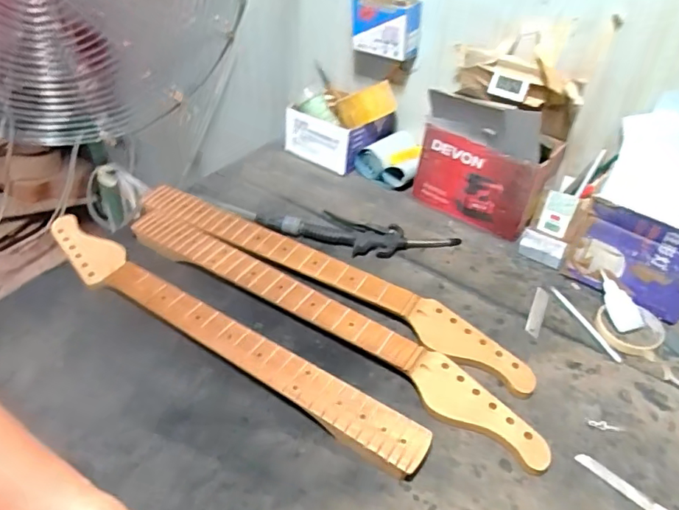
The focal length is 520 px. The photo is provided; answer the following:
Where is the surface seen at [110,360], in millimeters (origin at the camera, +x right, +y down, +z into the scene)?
(-276, 126, 629)

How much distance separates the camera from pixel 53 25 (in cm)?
98.2

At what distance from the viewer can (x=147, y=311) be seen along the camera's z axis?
68.4 centimetres

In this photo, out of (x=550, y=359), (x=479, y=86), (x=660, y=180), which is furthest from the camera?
(x=479, y=86)

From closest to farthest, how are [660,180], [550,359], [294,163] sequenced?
1. [550,359]
2. [660,180]
3. [294,163]

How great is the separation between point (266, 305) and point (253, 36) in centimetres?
71.9

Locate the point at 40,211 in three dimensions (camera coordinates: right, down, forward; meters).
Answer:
(-0.939, -0.137, 1.637)

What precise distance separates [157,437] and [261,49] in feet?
2.98

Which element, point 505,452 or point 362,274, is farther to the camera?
point 362,274

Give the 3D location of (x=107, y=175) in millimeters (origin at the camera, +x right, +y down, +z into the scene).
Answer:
(-560, -193, 1261)

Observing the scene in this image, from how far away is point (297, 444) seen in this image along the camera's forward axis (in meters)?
0.58

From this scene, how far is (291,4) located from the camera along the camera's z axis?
102.4cm

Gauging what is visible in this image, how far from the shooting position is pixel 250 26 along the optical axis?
1.14m

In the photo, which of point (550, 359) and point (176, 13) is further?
point (176, 13)

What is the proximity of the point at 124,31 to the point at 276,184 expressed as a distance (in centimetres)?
44.3

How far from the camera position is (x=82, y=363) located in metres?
0.62

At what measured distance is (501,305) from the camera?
743 millimetres

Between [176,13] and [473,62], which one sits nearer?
[473,62]

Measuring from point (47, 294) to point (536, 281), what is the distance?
688 mm

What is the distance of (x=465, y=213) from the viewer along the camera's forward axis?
869 mm

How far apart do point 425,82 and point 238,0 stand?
0.42 metres

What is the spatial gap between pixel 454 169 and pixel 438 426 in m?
0.41

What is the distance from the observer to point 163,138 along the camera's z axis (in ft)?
4.98
